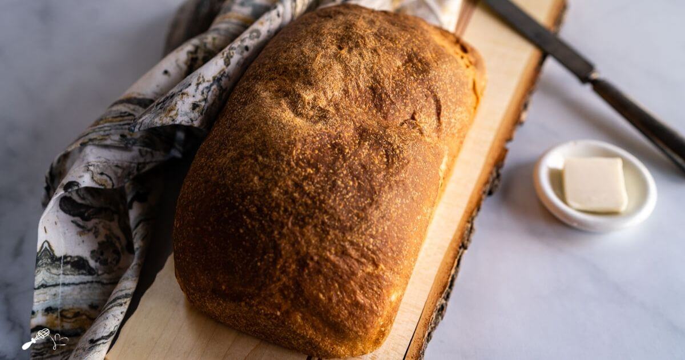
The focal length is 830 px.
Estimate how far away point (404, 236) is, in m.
0.410
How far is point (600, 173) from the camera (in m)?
0.488
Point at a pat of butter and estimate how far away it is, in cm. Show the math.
Pixel: (595, 184)
Opposite edges: (564, 172), (627, 196)
Size in the image = sqrt((627 - 564)^2 + (196 - 172)^2) = 67 px
Physical size: about 4.0 cm
Depth = focal length * physical size / size in the image = 830 * 4.0 / 67 = 49.6 cm
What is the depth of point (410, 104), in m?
0.442
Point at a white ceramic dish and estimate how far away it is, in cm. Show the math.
Pixel: (593, 220)
Opposite edges: (535, 172), (655, 202)
Size in the image = sqrt((655 - 535)^2 + (202 - 172)^2) = 124 px
Physical size: about 7.4 cm
Depth = focal length * physical size / size in the image = 830 * 7.4 / 124 = 49.5 cm
